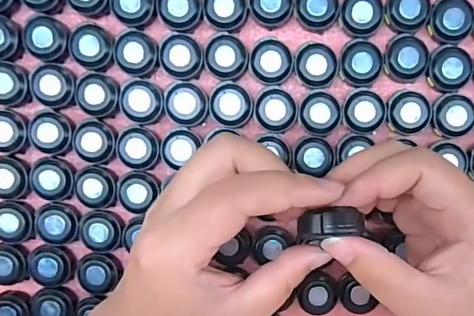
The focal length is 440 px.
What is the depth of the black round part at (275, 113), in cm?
30.4
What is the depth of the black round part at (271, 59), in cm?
30.0
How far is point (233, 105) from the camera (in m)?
0.297
